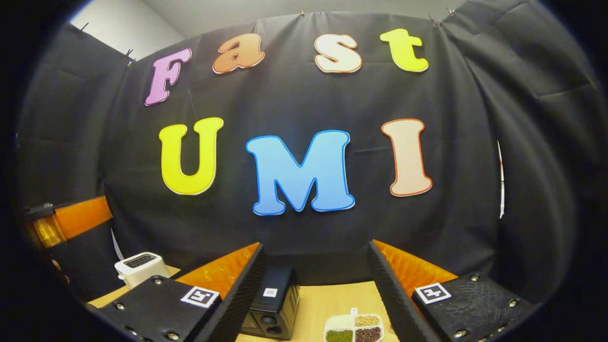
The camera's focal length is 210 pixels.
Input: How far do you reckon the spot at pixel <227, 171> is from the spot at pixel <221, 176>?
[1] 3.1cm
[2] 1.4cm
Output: 1
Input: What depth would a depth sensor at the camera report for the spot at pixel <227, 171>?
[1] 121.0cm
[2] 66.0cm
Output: 2
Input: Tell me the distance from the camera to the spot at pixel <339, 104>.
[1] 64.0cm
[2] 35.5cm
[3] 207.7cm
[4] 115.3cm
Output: 1
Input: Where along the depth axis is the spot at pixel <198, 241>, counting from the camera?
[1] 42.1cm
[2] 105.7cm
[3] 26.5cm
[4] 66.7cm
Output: 4
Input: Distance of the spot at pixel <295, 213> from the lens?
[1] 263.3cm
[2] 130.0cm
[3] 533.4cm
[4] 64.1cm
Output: 4
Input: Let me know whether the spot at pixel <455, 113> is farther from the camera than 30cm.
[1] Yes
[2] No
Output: 1
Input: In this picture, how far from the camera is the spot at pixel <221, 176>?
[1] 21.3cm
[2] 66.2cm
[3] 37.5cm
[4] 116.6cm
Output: 2
